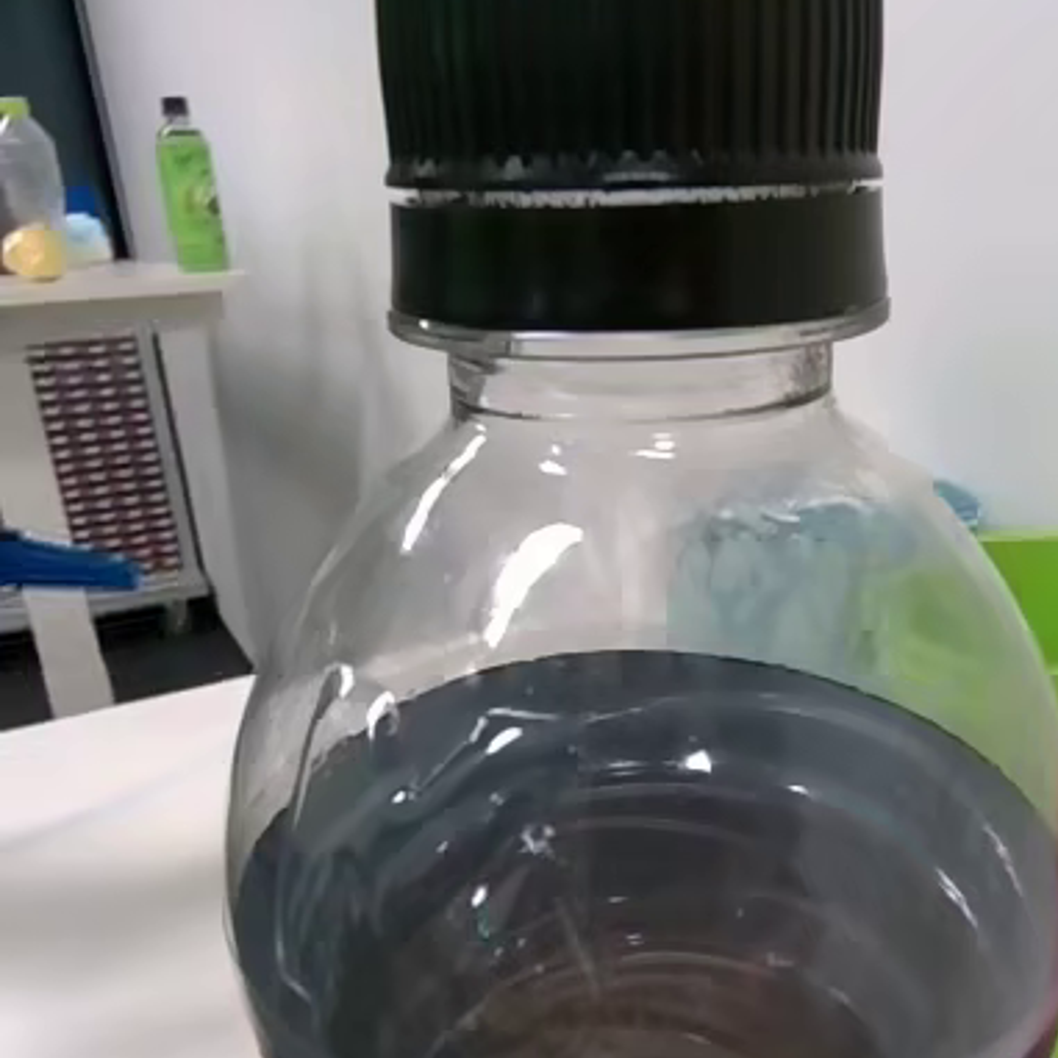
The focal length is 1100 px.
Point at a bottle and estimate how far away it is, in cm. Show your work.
Position in the image: (187, 179)
Endpoints: (173, 99), (204, 271)
Apparent size = sqrt((204 - 173)^2 + (271 - 99)^2) = 175 px
Actual size: about 20.8 cm
Distance from the camera = focal length * actual size / apparent size = 1100 * 20.8 / 175 = 130.7 cm
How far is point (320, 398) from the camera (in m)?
1.704
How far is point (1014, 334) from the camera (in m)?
0.537
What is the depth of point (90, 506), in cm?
309.2
